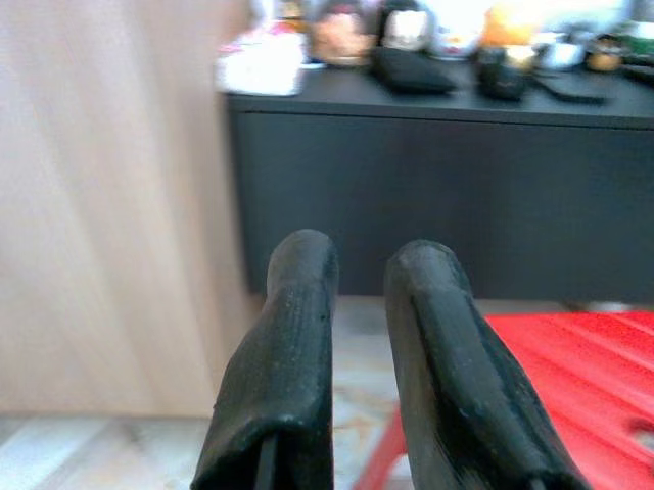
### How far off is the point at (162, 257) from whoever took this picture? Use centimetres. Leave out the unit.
46.3

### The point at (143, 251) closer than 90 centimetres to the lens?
Yes.

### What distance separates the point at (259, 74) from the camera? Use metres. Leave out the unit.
0.514

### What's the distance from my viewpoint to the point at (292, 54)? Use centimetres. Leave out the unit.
52.7

